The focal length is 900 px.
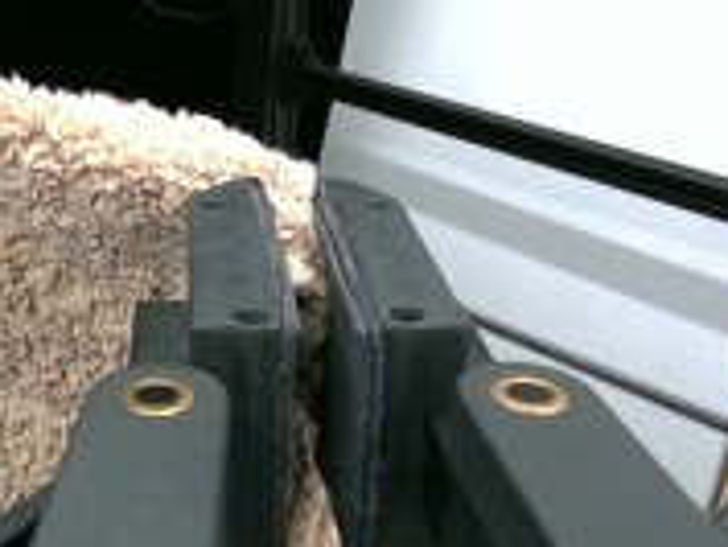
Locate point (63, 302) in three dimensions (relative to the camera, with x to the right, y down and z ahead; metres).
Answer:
(-0.057, 0.006, 0.163)

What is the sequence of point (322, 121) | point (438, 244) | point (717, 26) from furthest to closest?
point (438, 244), point (322, 121), point (717, 26)

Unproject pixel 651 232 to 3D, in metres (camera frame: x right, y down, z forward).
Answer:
(0.412, -0.064, 1.399)

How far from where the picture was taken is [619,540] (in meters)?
0.059

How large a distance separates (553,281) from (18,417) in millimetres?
1396

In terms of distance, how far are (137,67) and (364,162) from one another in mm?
492

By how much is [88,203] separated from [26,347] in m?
0.036

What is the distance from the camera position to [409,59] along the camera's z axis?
1.540 metres

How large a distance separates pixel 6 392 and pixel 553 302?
1.407m

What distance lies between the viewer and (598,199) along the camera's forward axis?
1435 mm

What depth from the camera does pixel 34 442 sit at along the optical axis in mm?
176

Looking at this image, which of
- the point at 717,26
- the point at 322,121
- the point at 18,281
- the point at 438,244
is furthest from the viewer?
the point at 438,244

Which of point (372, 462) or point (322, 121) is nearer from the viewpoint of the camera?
point (372, 462)

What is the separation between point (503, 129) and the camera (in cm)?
116.0

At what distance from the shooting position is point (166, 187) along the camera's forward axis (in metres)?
0.133

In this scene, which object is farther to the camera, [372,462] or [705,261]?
[705,261]

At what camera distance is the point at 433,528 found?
0.273 feet

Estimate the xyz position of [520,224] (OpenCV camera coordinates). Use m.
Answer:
(0.249, -0.084, 1.533)

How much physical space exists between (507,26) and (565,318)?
47.6 cm

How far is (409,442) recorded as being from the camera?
81 mm

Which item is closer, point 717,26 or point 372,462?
point 372,462

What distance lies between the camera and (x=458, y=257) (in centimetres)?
162.3

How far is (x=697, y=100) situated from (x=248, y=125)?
638 mm
